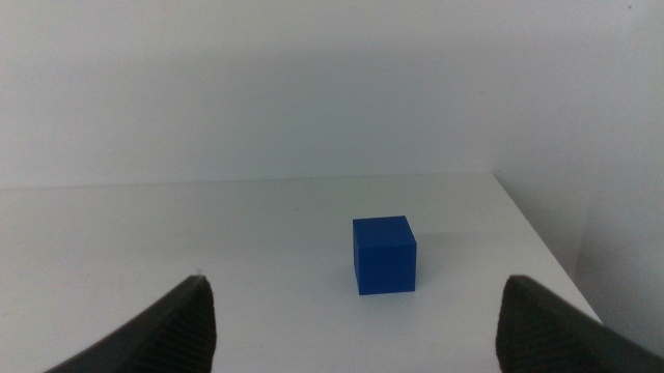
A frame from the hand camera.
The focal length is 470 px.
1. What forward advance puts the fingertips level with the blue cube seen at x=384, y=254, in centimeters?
24.9 centimetres
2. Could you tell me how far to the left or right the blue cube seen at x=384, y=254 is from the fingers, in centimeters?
right 3.6 centimetres
